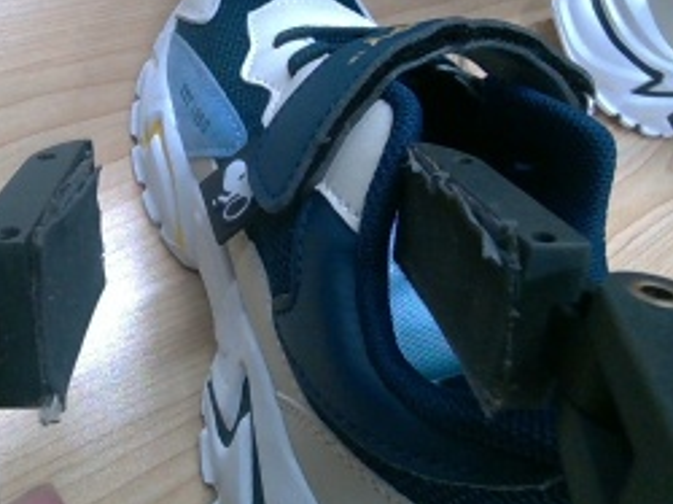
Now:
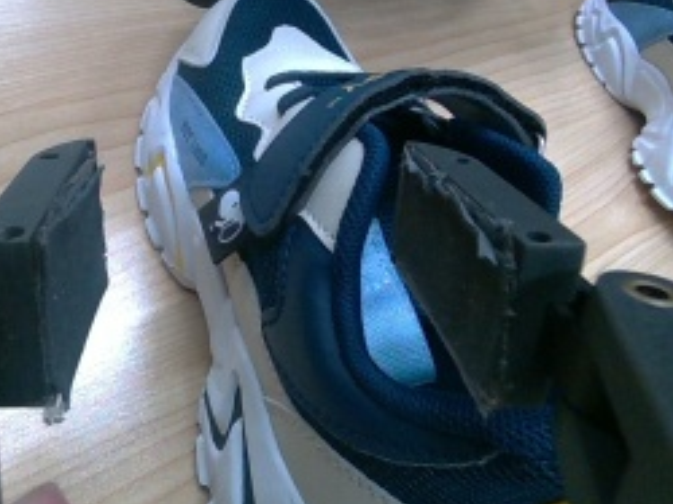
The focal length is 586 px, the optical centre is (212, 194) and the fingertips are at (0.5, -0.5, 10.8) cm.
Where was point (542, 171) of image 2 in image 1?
[594, 135]
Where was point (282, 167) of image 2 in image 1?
[295, 134]
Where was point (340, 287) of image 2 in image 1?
[365, 271]
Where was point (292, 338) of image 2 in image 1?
[308, 330]
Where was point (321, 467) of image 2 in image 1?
[342, 475]
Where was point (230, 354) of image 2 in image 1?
[237, 342]
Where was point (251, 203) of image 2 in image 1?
[260, 175]
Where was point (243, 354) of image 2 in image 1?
[252, 343]
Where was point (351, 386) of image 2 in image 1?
[380, 389]
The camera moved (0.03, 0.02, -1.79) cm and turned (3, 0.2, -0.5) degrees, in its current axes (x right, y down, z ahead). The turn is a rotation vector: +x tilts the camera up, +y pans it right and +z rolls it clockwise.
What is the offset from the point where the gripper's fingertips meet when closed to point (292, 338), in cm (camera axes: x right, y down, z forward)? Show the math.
Match in image 1: (308, 330)
Lens distortion: small
Without the rotation = (308, 330) rotated by (-3, -0.2, 0.5) degrees = (306, 364)
Disparity in y = 364 - 338 = 26 px
Pixels from centre = 364 - 194 = 170 px
Depth = (focal length * move down - pixels from centre * move ahead) / disparity = (586 * 0.02 - 170 * (-1.79)) / 26 = (11.72 - (-304.3)) / 26 = 316.02 / 26 = 12.2 cm
Right of the camera = (x - centre x) * depth / focal length = (292 - 212) * 12.2 / 586 = 1.7 cm
Down from the camera = (y - centre y) * depth / focal length = (338 - 194) * 12.2 / 586 = 3.0 cm
From the fingertips = (right, down, depth) - fingertips = (1.7, 3.0, 12.2) - (0.5, -0.5, 10.8) = (1.2, 3.5, 1.4) cm
Between the fingers? no
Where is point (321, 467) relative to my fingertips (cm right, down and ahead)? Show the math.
Match in image 1: (342, 475)
Lens distortion: small
Without the rotation = (342, 475) rotated by (-3, -0.2, 0.5) degrees = (341, 515)
Disparity in y = 515 - 467 = 48 px
Pixels from centre = 515 - 194 = 321 px
Depth = (focal length * move down - pixels from centre * move ahead) / disparity = (586 * 0.02 - 321 * (-1.79)) / 48 = (11.72 - (-574.59)) / 48 = 586.31 / 48 = 12.2 cm
Right of the camera = (x - centre x) * depth / focal length = (321 - 212) * 12.2 / 586 = 2.3 cm
Down from the camera = (y - centre y) * depth / focal length = (467 - 194) * 12.2 / 586 = 5.7 cm
From the fingertips = (right, down, depth) - fingertips = (2.3, 5.7, 12.2) - (0.5, -0.5, 10.8) = (1.8, 6.2, 1.4) cm
Between the fingers? no
